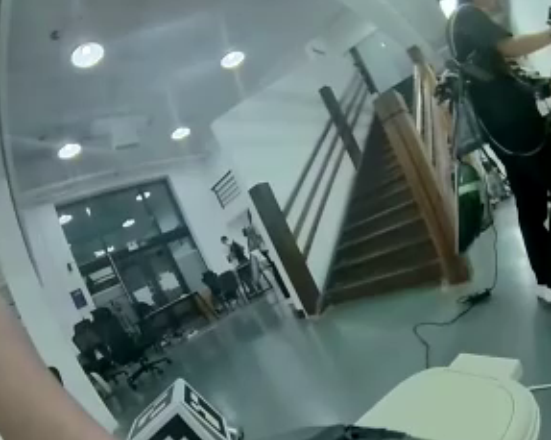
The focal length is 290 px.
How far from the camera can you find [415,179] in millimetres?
1693

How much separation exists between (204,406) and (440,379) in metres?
0.322

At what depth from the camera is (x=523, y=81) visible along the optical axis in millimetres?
800

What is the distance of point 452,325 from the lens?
1178 mm

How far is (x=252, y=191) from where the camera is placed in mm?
2742

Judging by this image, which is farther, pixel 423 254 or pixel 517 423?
pixel 423 254

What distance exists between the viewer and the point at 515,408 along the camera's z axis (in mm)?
202

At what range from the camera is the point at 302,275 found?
268.5cm

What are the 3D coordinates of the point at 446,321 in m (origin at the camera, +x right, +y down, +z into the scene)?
(0.866, 0.505, 1.241)

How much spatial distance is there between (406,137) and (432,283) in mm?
1058

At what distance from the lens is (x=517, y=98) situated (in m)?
0.825

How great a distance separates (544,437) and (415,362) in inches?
27.33

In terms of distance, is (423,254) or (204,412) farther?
(423,254)

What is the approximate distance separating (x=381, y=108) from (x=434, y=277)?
123.8 cm

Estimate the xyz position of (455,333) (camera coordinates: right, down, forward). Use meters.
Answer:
(0.828, 0.510, 1.093)

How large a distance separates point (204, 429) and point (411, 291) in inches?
82.17

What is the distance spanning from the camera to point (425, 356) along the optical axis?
106.1 centimetres

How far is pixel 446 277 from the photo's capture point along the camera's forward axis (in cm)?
165.2

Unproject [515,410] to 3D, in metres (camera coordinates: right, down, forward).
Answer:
(0.256, 0.202, 0.199)

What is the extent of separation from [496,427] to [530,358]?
81.2 cm

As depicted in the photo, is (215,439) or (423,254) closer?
(215,439)
